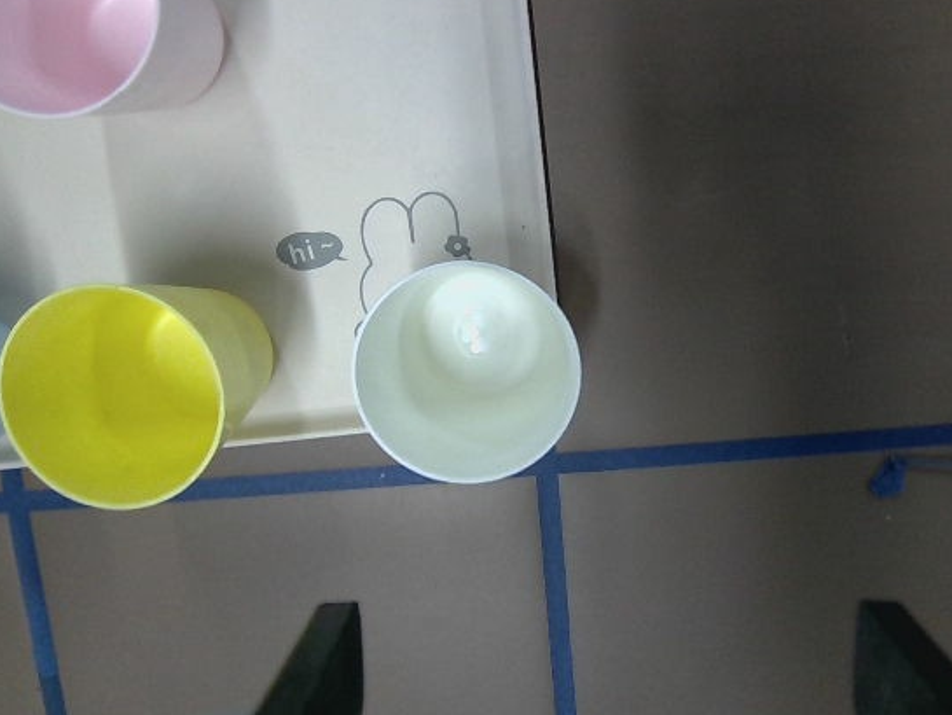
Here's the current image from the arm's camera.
Camera's view: is leftward or rightward the way to push the grey speech bubble so it ends up touching the cup?
a. leftward b. rightward

a

After rotating this photo by 180 degrees, is the cup to the right or left of the grey speech bubble?
a. left b. right

b

Cropping in from just one edge, from which edge, top or bottom, would the cup survive longer than the grey speech bubble?
a. bottom b. top

b

